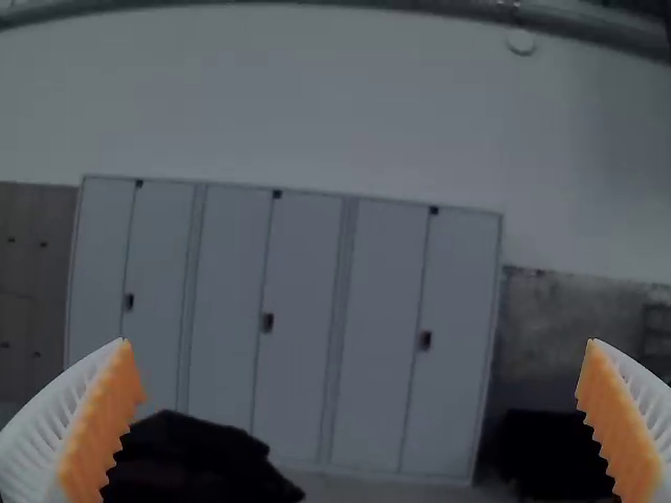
[request] Say how far pixel (x=276, y=219) is from pixel (x=375, y=182). I need it in cm. Return JSON.
[reply] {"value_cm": 64}
[request] Say how far pixel (x=291, y=430) is from pixel (x=510, y=21). I need it in cm. Return JSON.
[reply] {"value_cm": 301}
[request] Say how far pixel (x=475, y=184) is from pixel (x=358, y=63). I need it in cm. Return JSON.
[reply] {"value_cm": 107}
[request] Can you tell how far pixel (x=276, y=219) is from the camera in cm? Return JSON.
[reply] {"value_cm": 341}
[request] Pixel (x=358, y=63) — depth in cm? Return JSON.
[reply] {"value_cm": 349}
[request] What's the distance to pixel (x=375, y=182) from the camera position in cm? Return JSON.
[reply] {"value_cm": 347}
